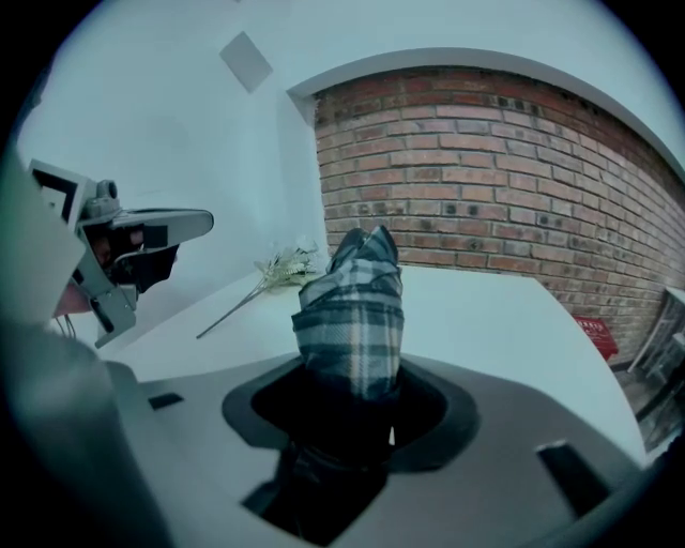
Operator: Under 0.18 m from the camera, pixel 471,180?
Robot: No
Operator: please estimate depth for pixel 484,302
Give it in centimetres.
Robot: 25 cm
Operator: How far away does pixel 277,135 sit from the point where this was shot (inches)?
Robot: 17 in
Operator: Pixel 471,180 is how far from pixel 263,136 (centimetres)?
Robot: 74 cm
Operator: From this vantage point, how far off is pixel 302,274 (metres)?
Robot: 0.34 m
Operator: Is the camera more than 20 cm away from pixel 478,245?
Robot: Yes
